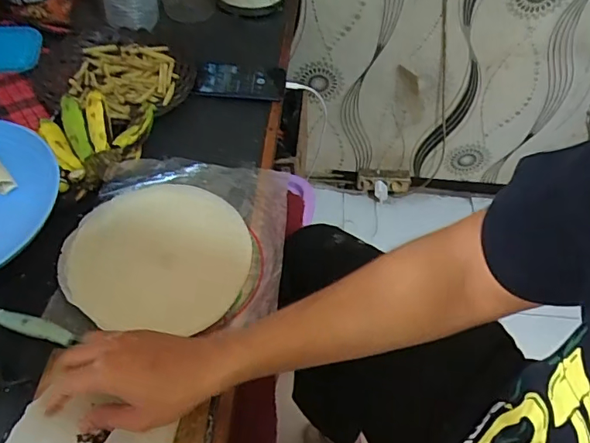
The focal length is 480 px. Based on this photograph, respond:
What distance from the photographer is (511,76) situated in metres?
1.165

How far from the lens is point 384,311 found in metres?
0.397

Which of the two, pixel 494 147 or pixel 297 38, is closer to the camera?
pixel 297 38

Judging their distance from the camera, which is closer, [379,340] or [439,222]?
[379,340]

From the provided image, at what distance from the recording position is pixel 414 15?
3.521 feet

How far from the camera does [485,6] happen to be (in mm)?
1038

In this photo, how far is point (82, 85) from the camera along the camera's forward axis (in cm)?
72.3

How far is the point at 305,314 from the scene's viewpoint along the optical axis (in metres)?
0.397

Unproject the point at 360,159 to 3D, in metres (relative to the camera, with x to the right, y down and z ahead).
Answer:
(0.192, -0.183, 1.410)

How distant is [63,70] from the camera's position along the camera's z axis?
2.420 feet

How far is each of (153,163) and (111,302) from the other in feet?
0.616

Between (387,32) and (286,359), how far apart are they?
3.022 feet

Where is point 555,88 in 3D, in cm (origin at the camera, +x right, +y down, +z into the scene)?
(63.6, -32.4, 117.6)

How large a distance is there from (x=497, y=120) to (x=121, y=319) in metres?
1.104

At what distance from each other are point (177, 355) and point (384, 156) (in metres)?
1.103

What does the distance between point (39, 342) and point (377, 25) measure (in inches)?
36.86

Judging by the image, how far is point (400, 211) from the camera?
1.443 m

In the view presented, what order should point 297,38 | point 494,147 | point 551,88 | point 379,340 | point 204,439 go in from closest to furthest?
point 379,340
point 204,439
point 297,38
point 551,88
point 494,147

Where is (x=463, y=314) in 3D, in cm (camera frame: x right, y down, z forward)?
(13.7, 7.6, 39.3)

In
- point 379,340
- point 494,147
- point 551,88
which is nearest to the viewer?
point 379,340

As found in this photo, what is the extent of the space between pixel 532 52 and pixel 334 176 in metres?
0.604

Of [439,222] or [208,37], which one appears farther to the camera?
[439,222]

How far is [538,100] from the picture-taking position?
3.960 ft
